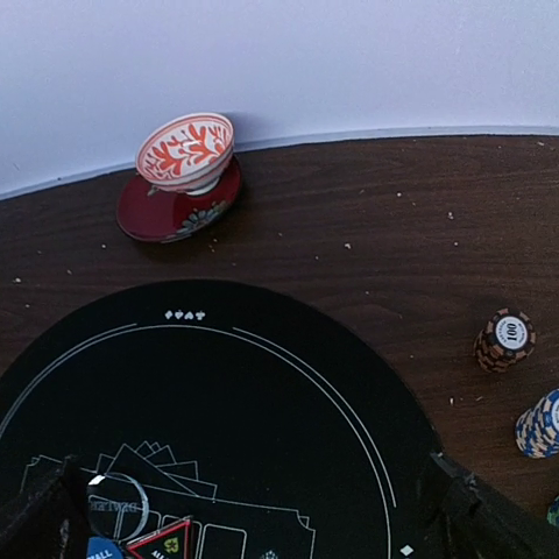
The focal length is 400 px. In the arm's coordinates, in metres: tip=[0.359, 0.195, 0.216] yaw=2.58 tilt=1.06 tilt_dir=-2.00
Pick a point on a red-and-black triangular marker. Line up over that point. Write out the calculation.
Red-and-black triangular marker: at (170, 542)
Going straight down, the gripper lands at: (325, 508)
Offset right in the picture: about -0.118 m
Offset up in the picture: about -0.026 m
Picture right, in the arm's axes = (cos(yaw), sin(yaw)) = (cos(2.58), sin(2.58)) = (-0.846, 0.533)
Picture up, in the arm's axes = (-sin(yaw), cos(yaw)) = (-0.533, -0.846)
Move = offset right * picture right + offset up * picture up = -0.118 * (-0.846, 0.533) + (-0.026) * (-0.533, -0.846) = (0.114, -0.041) m
Goal = tip + move = (0.359, 0.195) + (0.114, -0.041) = (0.473, 0.154) m
Length of the move = sqrt(0.114^2 + (-0.041)^2) = 0.121 m
Lined up before moving (within 0.02 m)? 0.121 >= 0.02, so no
